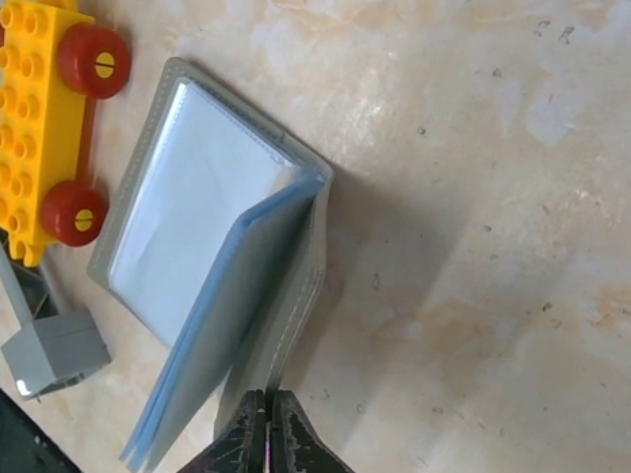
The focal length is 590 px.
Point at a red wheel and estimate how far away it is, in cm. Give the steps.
Location: (94, 60)
Endpoints: (59, 54), (129, 68)
Span in the image = √((129 - 59)² + (68 - 54)²) = 71 px
Real span ≈ 2.7 cm
Depth = focal length · real span / span in the image = 590 · 2.7 / 71 = 22.4 cm
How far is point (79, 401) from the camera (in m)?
0.304
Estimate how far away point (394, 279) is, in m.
0.194
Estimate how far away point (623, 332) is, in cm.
15.9
